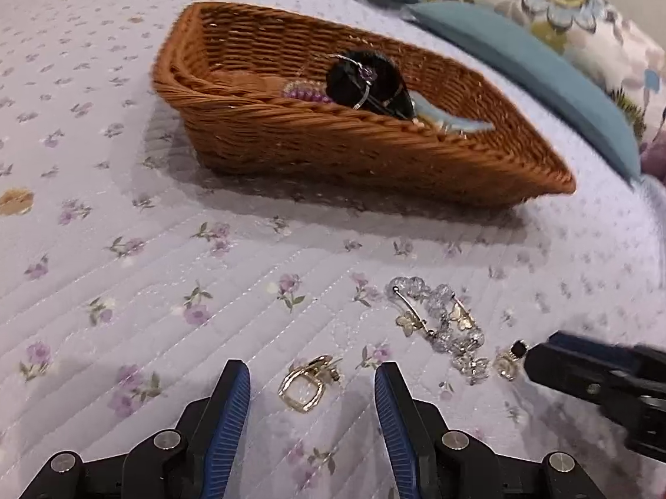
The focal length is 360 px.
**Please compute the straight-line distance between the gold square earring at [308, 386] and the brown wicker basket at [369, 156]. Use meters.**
0.120

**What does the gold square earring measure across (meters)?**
0.014

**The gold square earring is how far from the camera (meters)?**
0.129

